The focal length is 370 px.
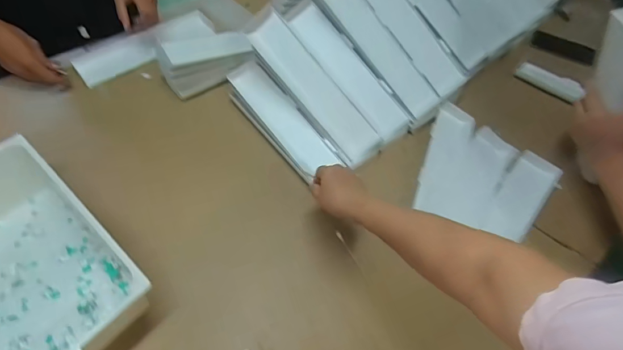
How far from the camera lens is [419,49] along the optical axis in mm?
795

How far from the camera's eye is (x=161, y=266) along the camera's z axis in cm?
58.0

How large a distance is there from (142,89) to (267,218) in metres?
0.451

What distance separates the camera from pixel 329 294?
58.0 centimetres

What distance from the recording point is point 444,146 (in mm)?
771

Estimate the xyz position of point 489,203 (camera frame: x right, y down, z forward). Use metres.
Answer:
(0.330, 0.053, 0.694)

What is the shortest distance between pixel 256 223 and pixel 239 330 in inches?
6.49

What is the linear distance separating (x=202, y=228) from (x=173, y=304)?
122 millimetres

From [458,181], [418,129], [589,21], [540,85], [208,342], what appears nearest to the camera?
[208,342]

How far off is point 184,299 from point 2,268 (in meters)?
0.306

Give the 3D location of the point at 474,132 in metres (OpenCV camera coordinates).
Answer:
(0.352, -0.092, 0.807)

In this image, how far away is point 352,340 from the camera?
0.549 meters

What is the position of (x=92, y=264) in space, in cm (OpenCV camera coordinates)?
(-36.0, 14.7, 60.5)

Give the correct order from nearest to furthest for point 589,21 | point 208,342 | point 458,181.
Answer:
point 208,342 → point 458,181 → point 589,21

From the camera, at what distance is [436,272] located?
0.400m

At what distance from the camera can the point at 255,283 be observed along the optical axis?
592 mm

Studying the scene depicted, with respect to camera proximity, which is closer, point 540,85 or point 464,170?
point 464,170

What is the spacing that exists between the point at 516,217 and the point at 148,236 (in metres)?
0.635

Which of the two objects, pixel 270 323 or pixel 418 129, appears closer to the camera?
pixel 270 323

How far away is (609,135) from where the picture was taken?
2.038ft

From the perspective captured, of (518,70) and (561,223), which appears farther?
(518,70)

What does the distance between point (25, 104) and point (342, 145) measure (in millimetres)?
644

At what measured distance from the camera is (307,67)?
0.725 m
